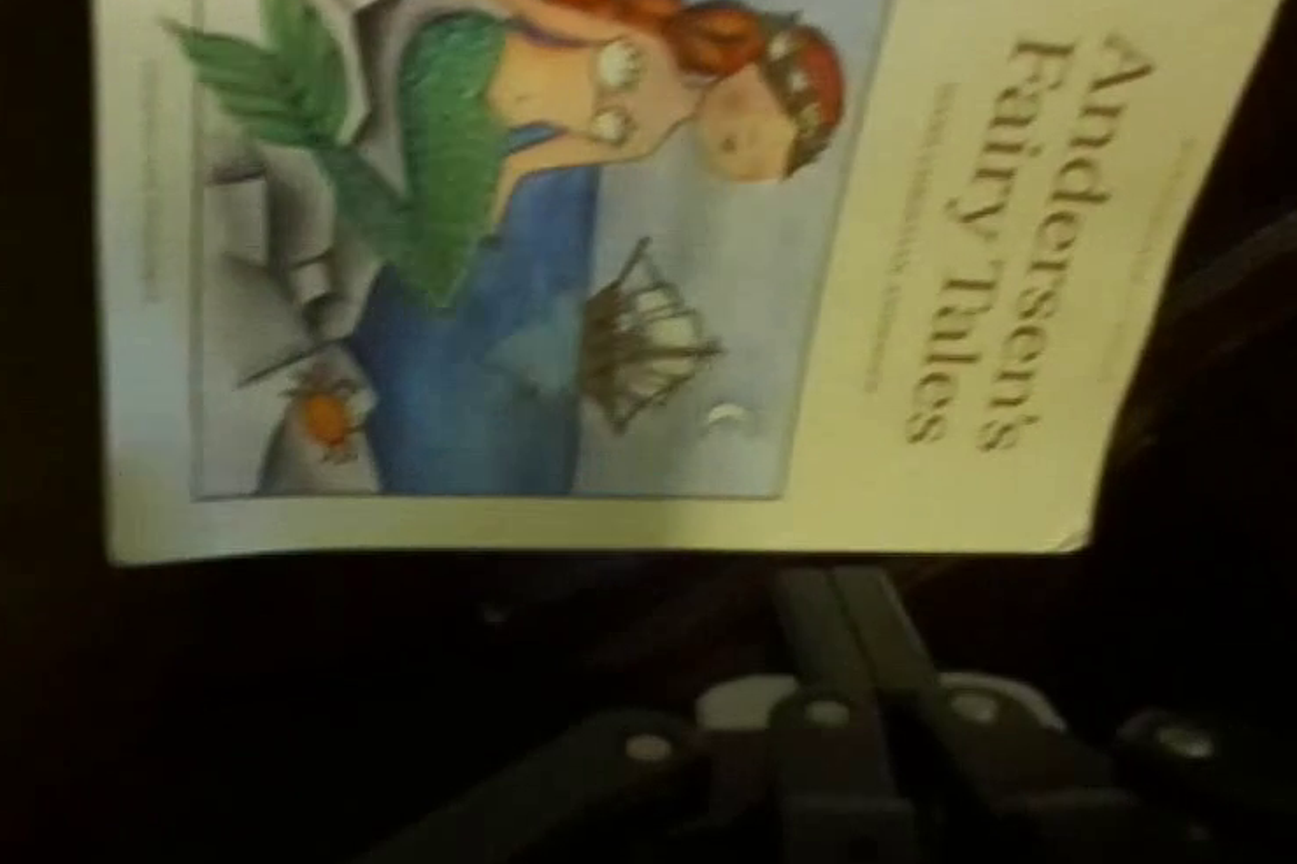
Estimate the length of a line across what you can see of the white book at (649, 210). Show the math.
Actual size ≈ 21.4 cm
Endpoints: (99, 210), (1190, 210)
Size in the image = 1190 − 99 = 1091 px
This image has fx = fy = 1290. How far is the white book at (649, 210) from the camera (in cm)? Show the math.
Depth = focal length × actual size / size in the image = 1290 × 21.4 / 1091 = 25.3 cm
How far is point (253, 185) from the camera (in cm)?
22.6
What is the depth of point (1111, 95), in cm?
25.0
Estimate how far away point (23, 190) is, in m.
0.270
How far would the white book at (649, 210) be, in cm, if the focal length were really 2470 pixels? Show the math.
Depth = focal length × actual size / size in the image = 2470 × 21.4 / 1091 = 48.4 cm
